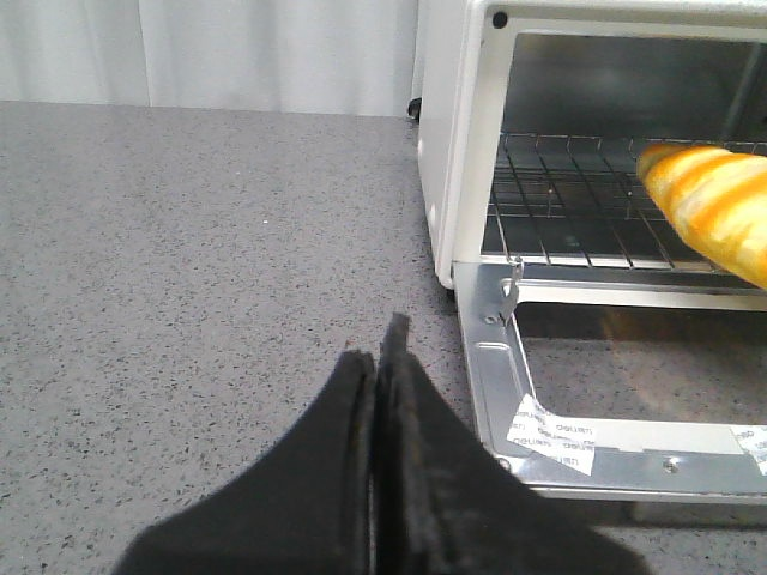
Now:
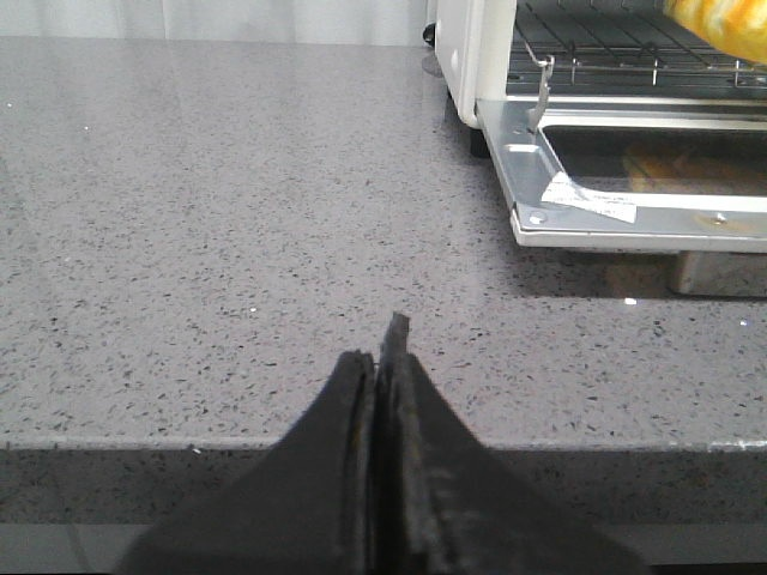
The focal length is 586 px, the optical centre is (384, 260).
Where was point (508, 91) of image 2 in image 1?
[483, 251]
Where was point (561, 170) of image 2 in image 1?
[528, 389]
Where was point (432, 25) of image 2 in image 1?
[416, 101]
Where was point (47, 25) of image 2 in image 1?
[28, 89]
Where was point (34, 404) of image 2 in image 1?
out of view
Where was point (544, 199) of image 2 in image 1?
[510, 438]
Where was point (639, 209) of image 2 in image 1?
[596, 451]
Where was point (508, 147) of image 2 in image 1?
[479, 346]
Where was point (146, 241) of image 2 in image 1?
[130, 441]
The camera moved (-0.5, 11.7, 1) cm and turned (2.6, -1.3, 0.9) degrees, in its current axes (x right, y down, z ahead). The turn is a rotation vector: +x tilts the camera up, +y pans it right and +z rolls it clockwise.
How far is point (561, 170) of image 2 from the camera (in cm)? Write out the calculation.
Match in image 1: (528, 389)
Lens distortion: small
Without the rotation = (528, 389) rotated by (-2.6, 1.3, -0.9) degrees = (546, 416)
Disparity in y = 416 − 170 = 246 px
Pixels from centre = 416 − 260 = 156 px
Depth = (focal length × move down − pixels from centre × move ahead) / disparity = (586 × 11.7 − 156 × 1) / 246 = (6856.2 − 156) / 246 = 6700.2 / 246 = 27.2 cm
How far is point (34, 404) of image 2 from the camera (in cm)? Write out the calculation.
Match in image 1: out of view, so can't triangulate
Depth by eye ≈ 19.6 cm
